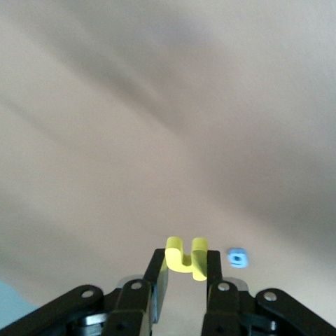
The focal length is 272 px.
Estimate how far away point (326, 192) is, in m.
0.280
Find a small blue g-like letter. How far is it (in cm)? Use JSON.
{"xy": [238, 258], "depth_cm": 37.3}
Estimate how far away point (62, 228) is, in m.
0.418
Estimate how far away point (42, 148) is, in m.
0.319
